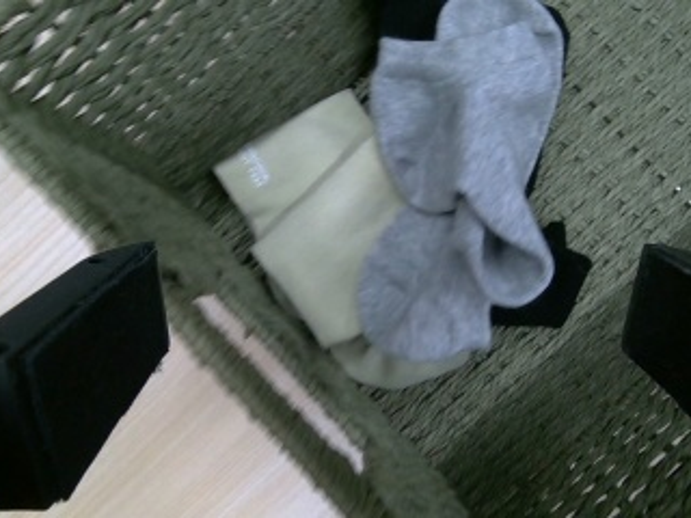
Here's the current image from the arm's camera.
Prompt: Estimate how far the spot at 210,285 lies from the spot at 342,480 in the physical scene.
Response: 3.1 in

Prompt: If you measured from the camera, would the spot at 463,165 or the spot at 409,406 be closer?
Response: the spot at 463,165

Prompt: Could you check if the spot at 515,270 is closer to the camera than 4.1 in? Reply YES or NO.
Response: NO

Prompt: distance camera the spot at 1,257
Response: 10.1 in

